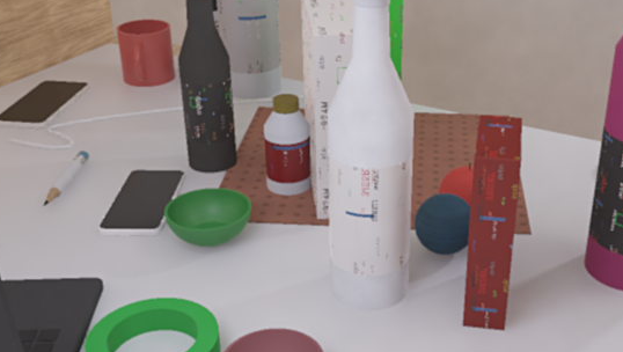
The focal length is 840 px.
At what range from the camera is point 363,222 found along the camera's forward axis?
0.746 meters

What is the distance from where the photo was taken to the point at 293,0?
1.678m

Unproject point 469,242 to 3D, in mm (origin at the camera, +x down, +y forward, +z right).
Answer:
(58, 720, 137)

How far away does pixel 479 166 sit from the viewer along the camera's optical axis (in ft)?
2.246

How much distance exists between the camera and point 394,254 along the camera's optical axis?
0.767 m

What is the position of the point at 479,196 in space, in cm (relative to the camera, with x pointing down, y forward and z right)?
(1.7, 69.7, 14.1)

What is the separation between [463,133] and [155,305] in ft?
1.733

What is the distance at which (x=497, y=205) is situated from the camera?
0.698 metres

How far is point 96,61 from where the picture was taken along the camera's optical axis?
141.4 centimetres

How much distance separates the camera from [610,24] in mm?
1369

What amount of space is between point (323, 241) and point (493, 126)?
9.84 inches

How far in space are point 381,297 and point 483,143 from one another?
180mm

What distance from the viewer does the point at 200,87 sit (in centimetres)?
99.3

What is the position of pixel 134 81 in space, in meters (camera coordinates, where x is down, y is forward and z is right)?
(-0.144, 1.309, -0.268)

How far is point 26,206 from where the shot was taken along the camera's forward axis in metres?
0.986
